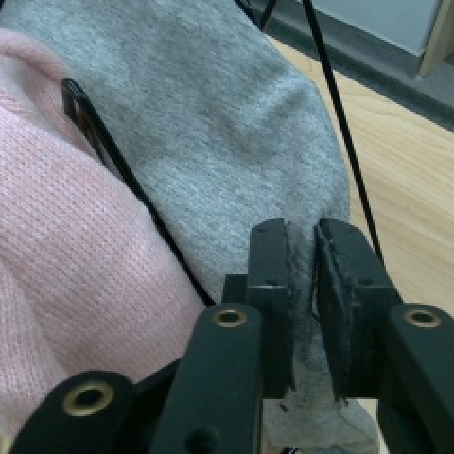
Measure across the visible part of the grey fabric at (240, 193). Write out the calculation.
Actual span ≈ 6.1 cm
Opposite edges: (174, 237), (331, 134)
Span in the image = √((331 - 174)² + (237 - 134)²) = 188 px
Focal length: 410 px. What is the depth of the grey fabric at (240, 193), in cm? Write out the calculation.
Distance from the camera = focal length · actual span / span in the image = 410 · 6.1 / 188 = 13.3 cm
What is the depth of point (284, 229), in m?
0.110
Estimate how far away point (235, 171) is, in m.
0.137
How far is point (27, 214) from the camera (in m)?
0.094
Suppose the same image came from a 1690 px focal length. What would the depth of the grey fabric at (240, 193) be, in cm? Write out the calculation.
Distance from the camera = focal length · actual span / span in the image = 1690 · 6.1 / 188 = 54.8 cm
